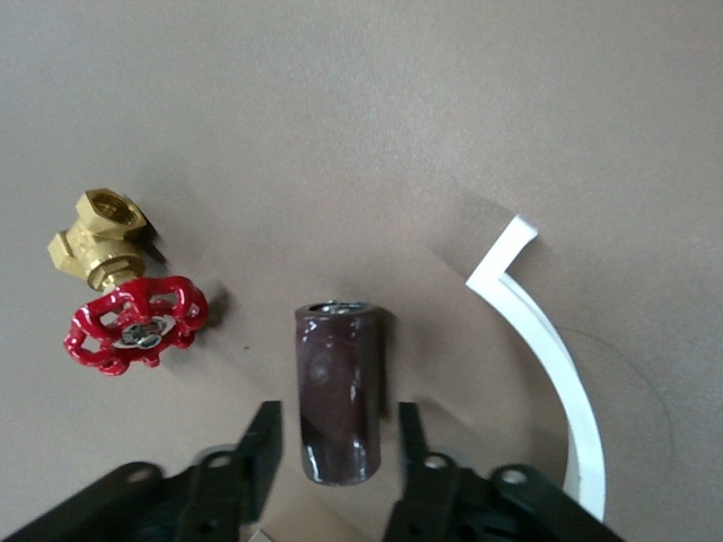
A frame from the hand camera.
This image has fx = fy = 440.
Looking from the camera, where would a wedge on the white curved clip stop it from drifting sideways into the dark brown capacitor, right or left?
Left
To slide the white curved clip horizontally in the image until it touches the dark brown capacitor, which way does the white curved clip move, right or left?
Left
